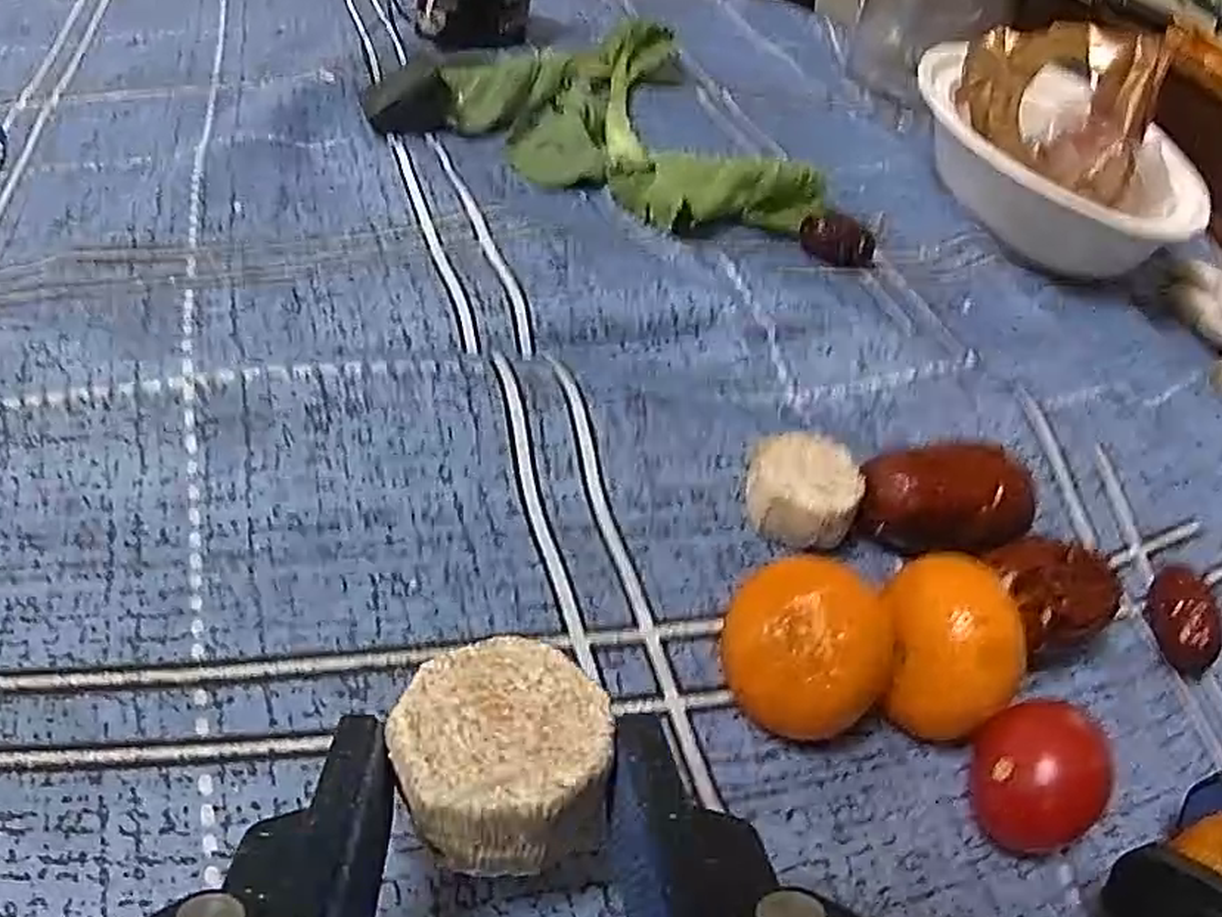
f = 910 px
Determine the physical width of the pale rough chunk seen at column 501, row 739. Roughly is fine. about 3 cm
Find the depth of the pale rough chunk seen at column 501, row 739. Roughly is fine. about 11 cm
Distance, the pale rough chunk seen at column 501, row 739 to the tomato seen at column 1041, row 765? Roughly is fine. about 10 cm
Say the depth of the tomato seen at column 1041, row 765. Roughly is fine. about 14 cm
